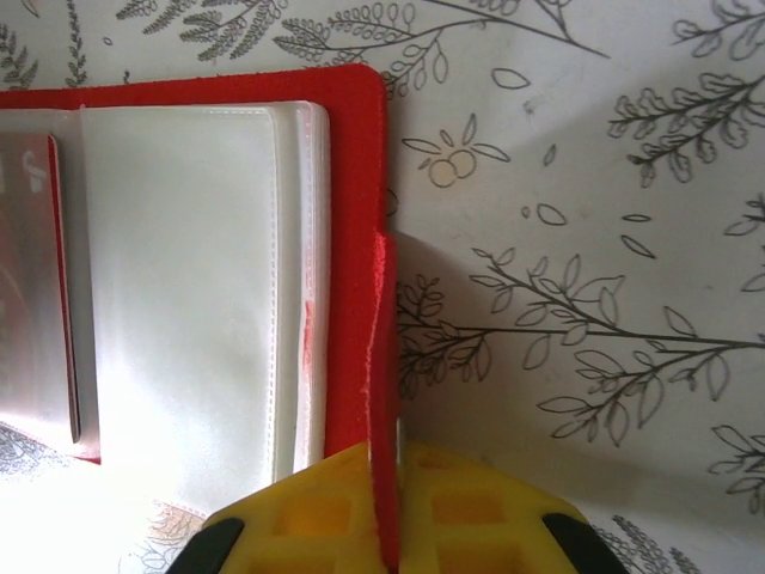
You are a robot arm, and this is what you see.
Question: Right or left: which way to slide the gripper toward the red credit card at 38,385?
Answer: Compared with the jaws, the red credit card at 38,385 is off to the left.

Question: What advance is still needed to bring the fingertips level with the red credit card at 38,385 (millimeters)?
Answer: Counting only the direction the gripper points, the red credit card at 38,385 is ahead of the jaw tips by 43 millimeters.

